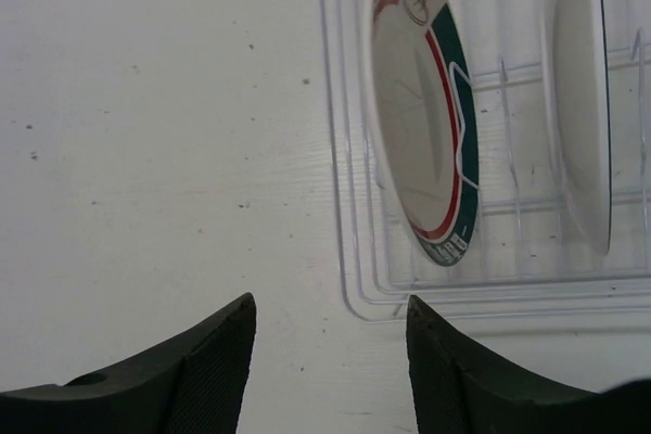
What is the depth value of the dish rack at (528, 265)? Estimated at 14.3 inches.
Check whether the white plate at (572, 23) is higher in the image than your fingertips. Yes.
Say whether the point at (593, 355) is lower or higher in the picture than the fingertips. The point at (593, 355) is lower in the picture.
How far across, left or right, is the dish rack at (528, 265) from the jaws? Probably 6.3 inches right.
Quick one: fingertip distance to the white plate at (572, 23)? Around 6.3 inches to the white plate at (572, 23).
